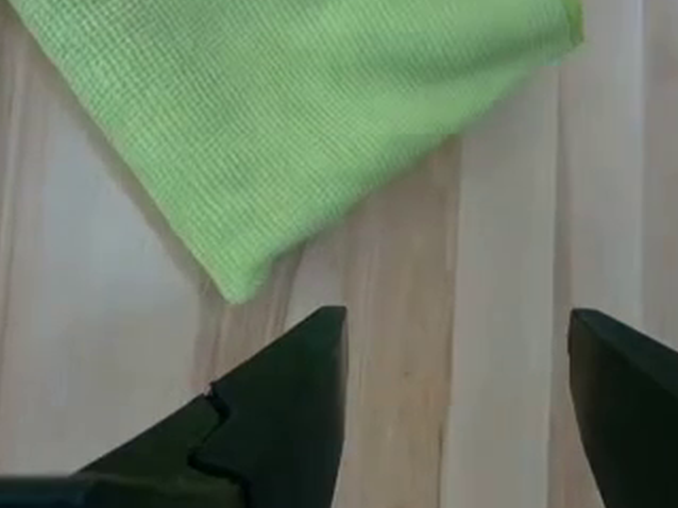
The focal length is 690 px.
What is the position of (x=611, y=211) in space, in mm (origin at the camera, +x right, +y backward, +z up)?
(109, -266, 17)

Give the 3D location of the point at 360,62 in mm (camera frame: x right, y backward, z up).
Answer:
(7, -208, 59)

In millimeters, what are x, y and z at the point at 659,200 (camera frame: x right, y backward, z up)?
(135, -277, 22)

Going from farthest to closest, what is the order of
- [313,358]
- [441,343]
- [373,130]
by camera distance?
1. [441,343]
2. [373,130]
3. [313,358]

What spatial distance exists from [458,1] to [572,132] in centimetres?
8.1

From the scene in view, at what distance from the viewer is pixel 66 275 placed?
188 mm

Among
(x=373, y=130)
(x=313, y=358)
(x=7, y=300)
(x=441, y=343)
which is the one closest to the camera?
(x=313, y=358)

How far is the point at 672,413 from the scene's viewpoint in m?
0.071

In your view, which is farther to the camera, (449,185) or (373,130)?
(449,185)

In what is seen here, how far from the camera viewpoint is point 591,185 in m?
0.262

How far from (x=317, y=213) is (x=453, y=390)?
0.079 meters

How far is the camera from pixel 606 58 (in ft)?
0.881

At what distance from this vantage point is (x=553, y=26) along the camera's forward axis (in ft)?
0.704

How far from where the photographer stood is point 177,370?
0.651 ft

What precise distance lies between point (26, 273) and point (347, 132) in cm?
9.5

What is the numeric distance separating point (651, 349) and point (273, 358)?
48mm

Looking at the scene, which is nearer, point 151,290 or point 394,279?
point 151,290

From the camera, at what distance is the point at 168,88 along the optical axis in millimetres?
194

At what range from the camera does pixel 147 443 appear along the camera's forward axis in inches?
2.65

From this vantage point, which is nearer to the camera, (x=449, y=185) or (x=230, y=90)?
(x=230, y=90)

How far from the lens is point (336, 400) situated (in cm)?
9.6

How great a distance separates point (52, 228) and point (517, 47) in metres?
0.148
